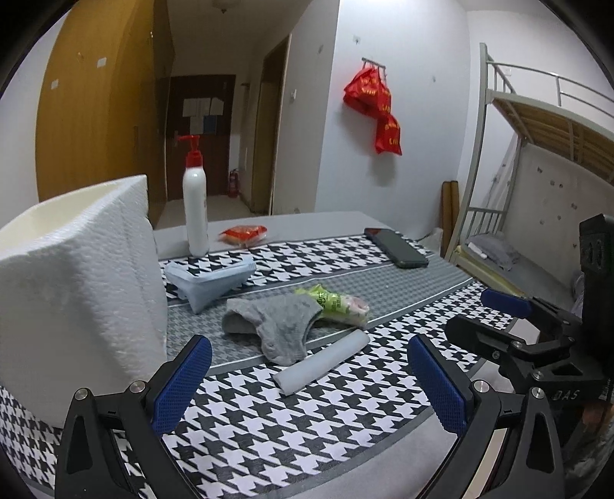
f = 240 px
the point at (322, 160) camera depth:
1.33 m.
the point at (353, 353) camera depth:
0.23 m.
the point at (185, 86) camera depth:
2.43 m.
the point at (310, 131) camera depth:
1.38 m.
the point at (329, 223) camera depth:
0.57 m.
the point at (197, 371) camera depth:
0.09 m.
